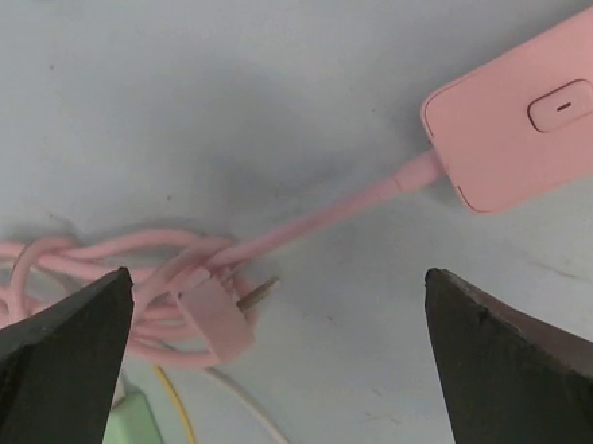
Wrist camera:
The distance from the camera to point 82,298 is 12 cm.
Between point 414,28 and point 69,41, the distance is 16 cm.
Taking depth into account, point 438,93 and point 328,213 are 6 cm apart.
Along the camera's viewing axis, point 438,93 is 17 cm out.
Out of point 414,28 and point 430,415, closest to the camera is point 414,28.
